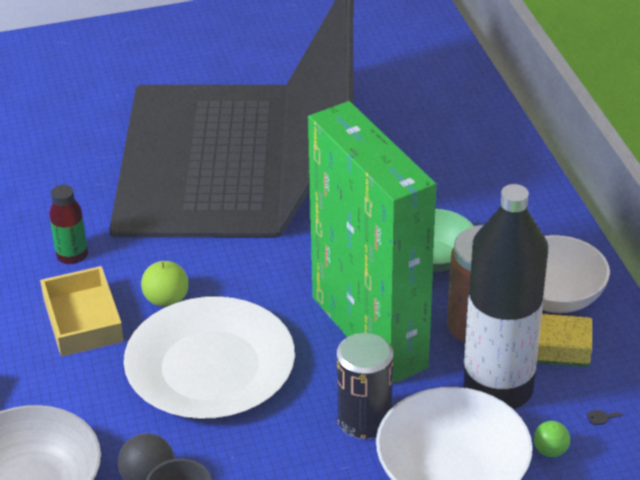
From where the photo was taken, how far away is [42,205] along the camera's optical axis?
7.317 ft

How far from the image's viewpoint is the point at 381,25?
101.24 inches

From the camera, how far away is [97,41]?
254.8 centimetres

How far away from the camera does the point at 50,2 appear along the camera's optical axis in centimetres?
256.6

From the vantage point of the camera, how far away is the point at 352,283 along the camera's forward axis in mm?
1940

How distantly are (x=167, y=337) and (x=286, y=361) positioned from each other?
16.5 centimetres

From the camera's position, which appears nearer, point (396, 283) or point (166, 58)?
point (396, 283)

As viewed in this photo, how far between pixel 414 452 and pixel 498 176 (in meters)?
0.554

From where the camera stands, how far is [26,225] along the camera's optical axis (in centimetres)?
219.7

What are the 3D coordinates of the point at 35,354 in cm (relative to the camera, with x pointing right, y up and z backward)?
(-36.6, -14.7, -200.2)

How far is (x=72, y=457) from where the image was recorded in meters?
1.852

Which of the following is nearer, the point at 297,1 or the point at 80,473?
the point at 80,473

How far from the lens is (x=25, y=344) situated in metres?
2.016

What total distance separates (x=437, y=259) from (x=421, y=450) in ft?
1.139

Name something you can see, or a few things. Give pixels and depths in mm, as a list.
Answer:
- box (371, 235): 1840 mm
- bottle (67, 226): 2089 mm

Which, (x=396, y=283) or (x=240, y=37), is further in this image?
(x=240, y=37)

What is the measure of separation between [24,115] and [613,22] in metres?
1.975

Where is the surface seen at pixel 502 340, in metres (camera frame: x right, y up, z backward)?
(0.215, -0.119, -1.836)
